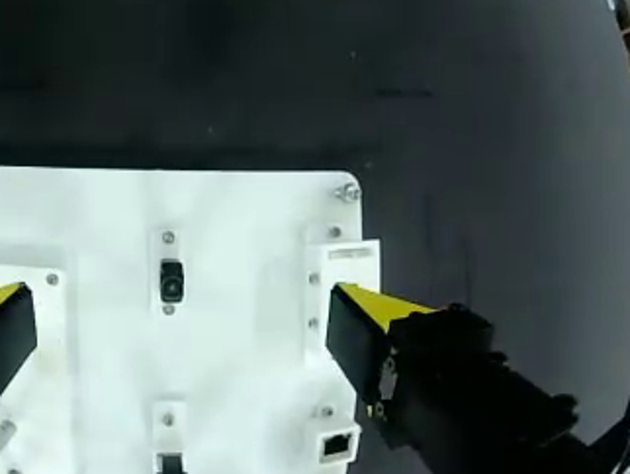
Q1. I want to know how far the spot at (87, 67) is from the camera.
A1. 160 mm.

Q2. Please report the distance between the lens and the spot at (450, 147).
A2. 240 mm.

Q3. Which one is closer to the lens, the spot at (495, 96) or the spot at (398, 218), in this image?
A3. The spot at (398, 218).

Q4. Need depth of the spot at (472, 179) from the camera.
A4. 246 mm.

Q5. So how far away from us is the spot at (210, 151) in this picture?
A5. 184 mm.

